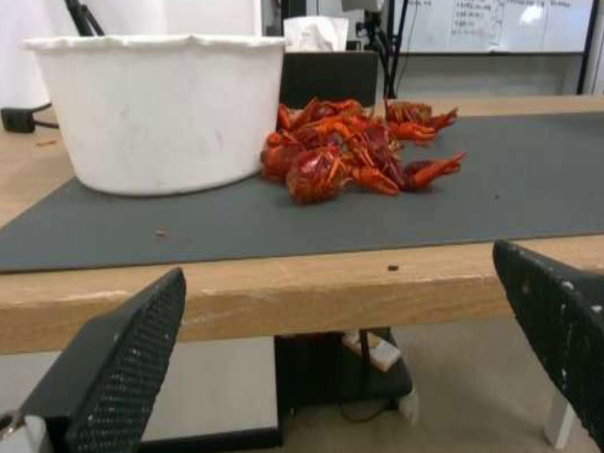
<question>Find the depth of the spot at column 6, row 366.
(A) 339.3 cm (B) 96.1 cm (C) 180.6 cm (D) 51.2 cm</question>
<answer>(B)</answer>
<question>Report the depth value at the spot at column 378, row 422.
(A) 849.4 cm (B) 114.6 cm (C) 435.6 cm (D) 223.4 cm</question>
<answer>(B)</answer>
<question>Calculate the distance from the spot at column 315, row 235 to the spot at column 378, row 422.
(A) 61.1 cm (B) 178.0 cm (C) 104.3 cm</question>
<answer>(C)</answer>
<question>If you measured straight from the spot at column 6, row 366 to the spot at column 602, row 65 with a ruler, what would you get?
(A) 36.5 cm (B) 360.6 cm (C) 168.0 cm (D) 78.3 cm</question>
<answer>(B)</answer>
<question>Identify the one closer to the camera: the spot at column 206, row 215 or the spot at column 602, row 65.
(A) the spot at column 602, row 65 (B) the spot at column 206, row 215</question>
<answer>(B)</answer>
